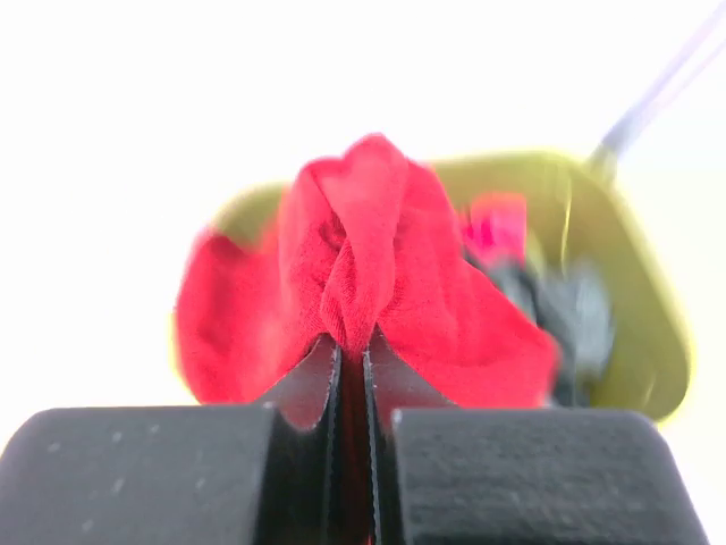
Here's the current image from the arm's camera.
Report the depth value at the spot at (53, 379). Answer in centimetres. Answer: 48.6 centimeters
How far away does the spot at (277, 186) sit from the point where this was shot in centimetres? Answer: 39.7 centimeters
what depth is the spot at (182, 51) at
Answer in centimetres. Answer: 26.1 centimeters
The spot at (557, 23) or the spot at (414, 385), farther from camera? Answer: The spot at (557, 23)
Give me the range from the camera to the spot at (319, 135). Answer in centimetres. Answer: 34.8 centimeters
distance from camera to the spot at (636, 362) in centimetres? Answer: 39.8 centimeters
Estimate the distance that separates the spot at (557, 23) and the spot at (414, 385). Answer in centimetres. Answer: 30.5 centimeters
